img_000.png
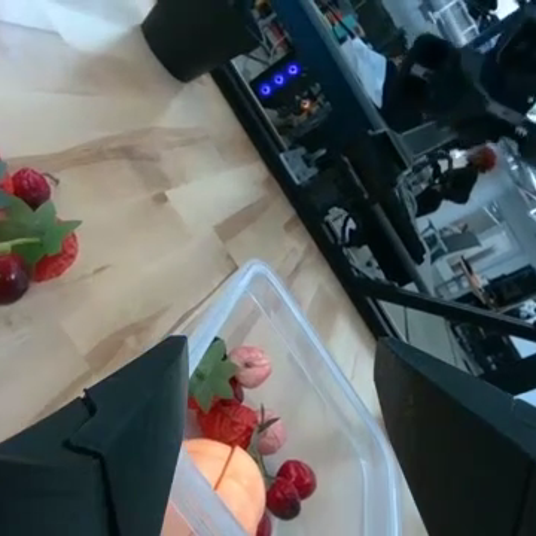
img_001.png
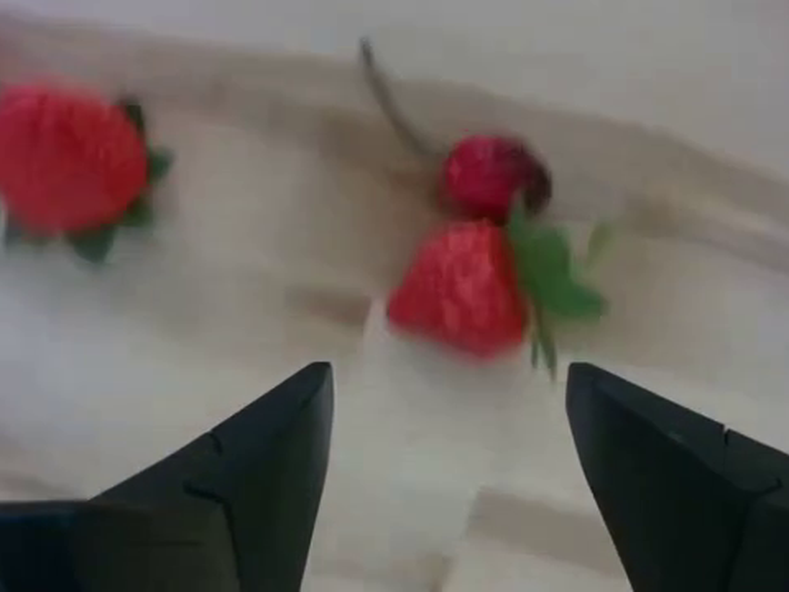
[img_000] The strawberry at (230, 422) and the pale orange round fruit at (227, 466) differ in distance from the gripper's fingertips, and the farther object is the strawberry.
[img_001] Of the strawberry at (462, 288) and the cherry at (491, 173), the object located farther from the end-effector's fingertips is the cherry.
